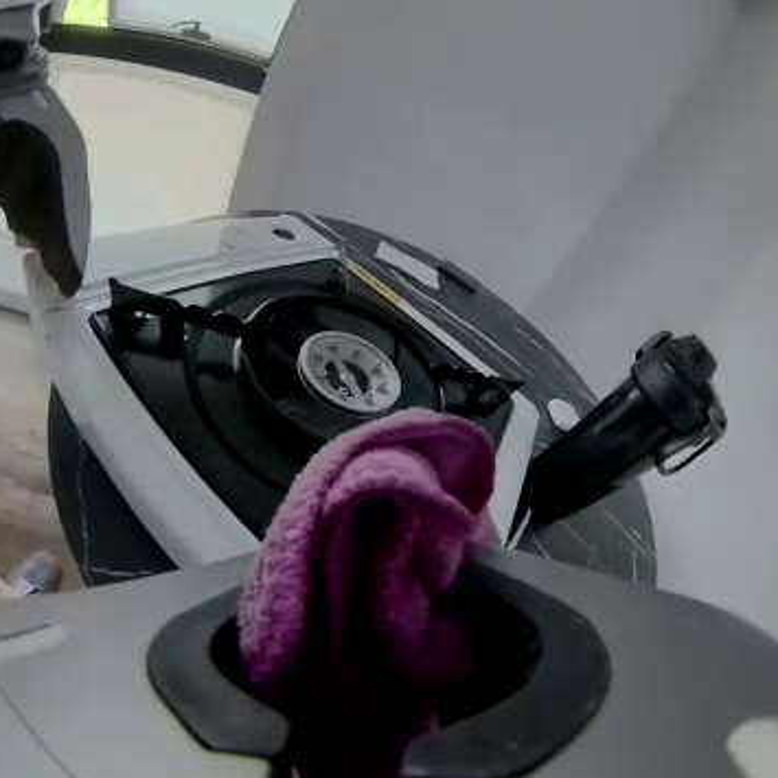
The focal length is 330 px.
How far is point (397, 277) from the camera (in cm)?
54.4
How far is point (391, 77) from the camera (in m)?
0.62
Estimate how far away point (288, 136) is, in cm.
68.6
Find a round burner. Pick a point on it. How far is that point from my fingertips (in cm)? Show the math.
Where the fingertips would meet: at (360, 531), depth ~ 10.7 cm
Round burner: at (345, 369), depth ~ 21.3 cm
Forward = object depth - fingertip depth = 21.3 - 10.7 = 10.6 cm
Right of the fingertips ~ -1.6 cm
Down from the fingertips ~ -5.8 cm
Total distance = sqrt(forward**2 + right**2 + down**2) = sqrt(10.6**2 + (-1.6)**2 + (-5.8)**2) = 12.2 cm
